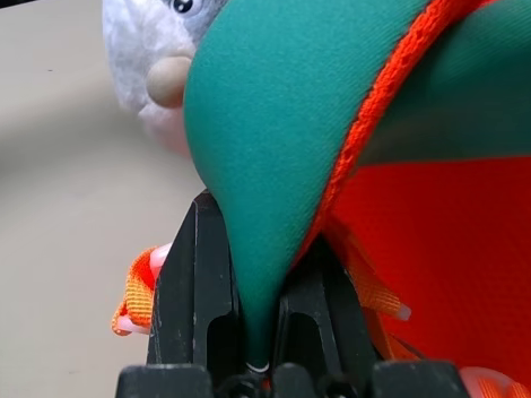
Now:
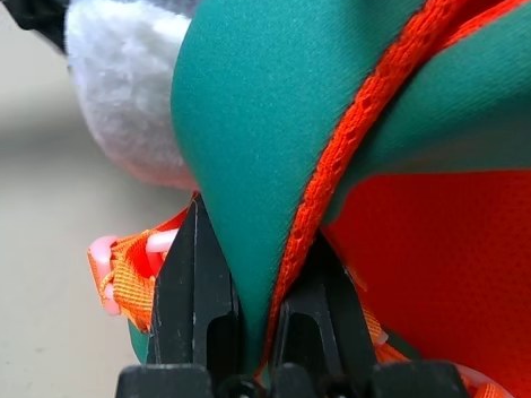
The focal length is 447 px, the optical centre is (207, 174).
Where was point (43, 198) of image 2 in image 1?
[67, 237]
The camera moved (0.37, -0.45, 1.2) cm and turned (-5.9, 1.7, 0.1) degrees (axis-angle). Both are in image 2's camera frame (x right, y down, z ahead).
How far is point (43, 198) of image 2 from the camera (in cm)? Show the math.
In image 1: (67, 237)
Lens distortion: small
Without the rotation = (67, 237) rotated by (5.9, -1.7, -0.1) degrees = (54, 191)
Disparity in x = 54 - 43 = 11 px
Pixels from centre = 54 - 207 = -153 px
Depth = (focal length * move right - pixels from centre * move ahead) / disparity = (447 * 0.37 - (-153) * 1.2) / 11 = (165.39 - (-183.6)) / 11 = 348.99 / 11 = 31.7 cm
